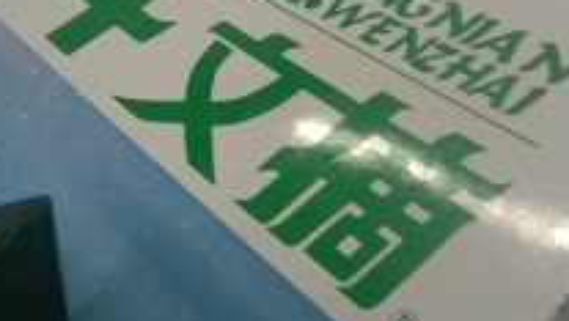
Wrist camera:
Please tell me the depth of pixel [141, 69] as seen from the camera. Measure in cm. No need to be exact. I'd estimate 12 cm.
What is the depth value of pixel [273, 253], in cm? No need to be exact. Somewhere near 9 cm.
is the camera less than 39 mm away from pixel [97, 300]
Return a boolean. False
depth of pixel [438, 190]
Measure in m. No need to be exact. Roughly 0.09 m.
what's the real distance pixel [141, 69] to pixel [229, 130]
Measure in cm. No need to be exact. It comes to 3 cm.
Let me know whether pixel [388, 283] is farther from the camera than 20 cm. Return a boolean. False
